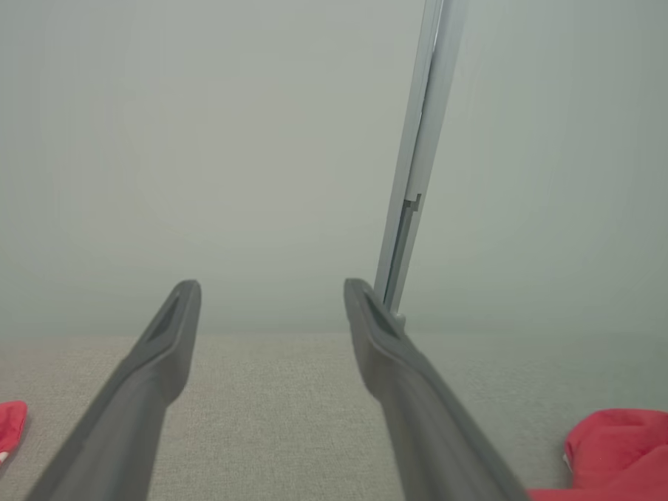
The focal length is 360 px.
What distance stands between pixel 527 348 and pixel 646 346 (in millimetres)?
202

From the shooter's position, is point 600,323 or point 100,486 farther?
point 600,323

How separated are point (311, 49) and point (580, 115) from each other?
53.7cm

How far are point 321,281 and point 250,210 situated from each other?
206 mm

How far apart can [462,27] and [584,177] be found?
407 mm

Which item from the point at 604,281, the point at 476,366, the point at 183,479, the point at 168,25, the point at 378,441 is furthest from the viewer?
the point at 604,281

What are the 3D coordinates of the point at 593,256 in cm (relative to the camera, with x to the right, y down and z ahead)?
(57.9, 1.3, 89.5)

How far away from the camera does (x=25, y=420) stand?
262mm

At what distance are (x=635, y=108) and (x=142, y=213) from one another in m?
0.963

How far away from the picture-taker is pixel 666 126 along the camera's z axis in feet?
2.683

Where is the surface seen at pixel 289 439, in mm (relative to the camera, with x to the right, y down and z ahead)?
(-36, 156, 291)

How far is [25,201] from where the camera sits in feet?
1.727

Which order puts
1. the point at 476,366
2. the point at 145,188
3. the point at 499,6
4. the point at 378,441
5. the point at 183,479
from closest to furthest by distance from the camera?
the point at 183,479 → the point at 378,441 → the point at 476,366 → the point at 145,188 → the point at 499,6

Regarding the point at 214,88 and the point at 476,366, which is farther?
the point at 214,88

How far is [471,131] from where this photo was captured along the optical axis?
722 millimetres

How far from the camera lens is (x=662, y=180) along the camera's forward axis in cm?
86.5

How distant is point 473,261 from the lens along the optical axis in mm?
828

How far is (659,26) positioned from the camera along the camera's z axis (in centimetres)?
73.6

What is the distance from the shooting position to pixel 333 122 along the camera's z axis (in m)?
0.640

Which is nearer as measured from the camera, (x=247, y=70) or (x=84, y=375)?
(x=84, y=375)

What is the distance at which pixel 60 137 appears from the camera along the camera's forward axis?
1.689ft

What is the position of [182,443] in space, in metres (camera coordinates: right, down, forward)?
(-0.119, 0.155, 0.269)

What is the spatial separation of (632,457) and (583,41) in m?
0.711
